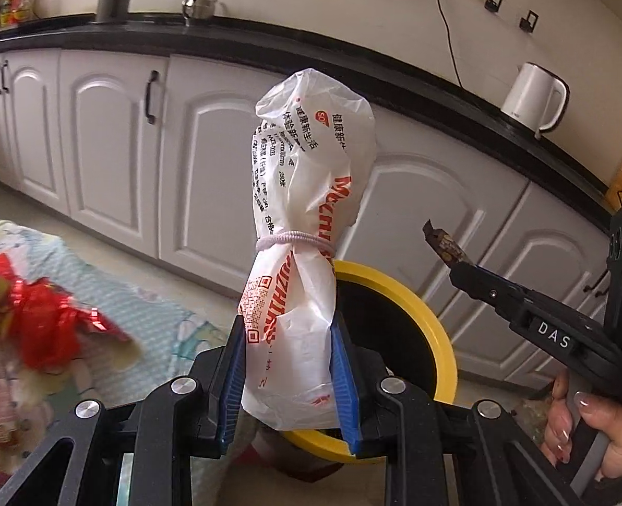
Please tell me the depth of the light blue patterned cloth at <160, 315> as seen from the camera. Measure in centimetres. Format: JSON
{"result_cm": 25.6}
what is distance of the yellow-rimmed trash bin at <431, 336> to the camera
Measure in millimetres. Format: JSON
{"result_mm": 409}
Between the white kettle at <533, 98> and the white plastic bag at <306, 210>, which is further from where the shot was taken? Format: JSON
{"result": "white kettle"}
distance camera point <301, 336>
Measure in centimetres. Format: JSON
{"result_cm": 10.9}
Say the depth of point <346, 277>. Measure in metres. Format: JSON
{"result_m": 0.455}
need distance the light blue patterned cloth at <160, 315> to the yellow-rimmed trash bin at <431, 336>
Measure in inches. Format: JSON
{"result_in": 13.4}
